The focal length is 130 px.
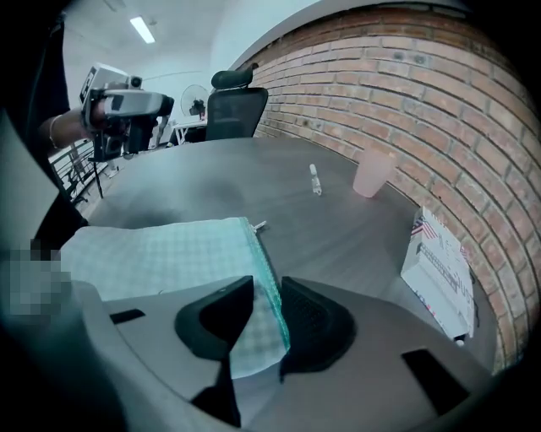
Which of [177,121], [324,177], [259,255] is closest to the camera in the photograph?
[259,255]

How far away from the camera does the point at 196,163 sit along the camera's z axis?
0.298 m

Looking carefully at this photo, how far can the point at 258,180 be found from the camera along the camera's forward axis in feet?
0.825

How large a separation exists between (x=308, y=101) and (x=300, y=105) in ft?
0.232

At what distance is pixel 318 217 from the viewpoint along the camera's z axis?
18.9cm

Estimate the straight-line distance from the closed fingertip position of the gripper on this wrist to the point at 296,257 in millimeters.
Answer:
49

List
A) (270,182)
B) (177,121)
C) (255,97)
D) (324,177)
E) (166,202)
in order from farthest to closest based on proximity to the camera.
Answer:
(177,121) → (255,97) → (324,177) → (270,182) → (166,202)

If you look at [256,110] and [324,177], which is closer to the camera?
[324,177]

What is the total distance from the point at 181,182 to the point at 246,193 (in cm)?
14.4

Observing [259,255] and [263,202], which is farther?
[263,202]

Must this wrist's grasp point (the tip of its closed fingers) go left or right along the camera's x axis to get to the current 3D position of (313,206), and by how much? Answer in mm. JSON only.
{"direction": "right", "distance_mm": 81}

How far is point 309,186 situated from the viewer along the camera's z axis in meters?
0.252

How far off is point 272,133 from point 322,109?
51.3 centimetres

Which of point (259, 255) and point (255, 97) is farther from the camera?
point (255, 97)

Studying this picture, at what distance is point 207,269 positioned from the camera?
119 mm

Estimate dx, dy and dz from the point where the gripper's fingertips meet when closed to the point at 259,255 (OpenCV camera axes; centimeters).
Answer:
(-0.3, -1.0, 2.4)

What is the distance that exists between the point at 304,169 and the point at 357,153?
0.991 ft

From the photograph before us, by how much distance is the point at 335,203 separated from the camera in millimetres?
220

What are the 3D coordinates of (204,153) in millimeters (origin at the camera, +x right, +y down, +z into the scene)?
(-205, -196, 356)

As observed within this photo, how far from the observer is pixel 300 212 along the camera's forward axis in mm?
194

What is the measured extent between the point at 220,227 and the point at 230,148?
349mm

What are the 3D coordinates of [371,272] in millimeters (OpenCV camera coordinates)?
(128, 72, 127)

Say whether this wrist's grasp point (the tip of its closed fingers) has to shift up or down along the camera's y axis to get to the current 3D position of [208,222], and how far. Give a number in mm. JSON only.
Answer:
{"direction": "up", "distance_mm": 43}

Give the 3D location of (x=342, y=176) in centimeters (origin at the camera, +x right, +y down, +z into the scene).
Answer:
(20.4, -10.6, 31.6)

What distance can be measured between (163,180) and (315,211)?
0.317m

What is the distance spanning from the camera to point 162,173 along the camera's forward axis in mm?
254

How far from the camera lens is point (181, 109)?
2.708 metres
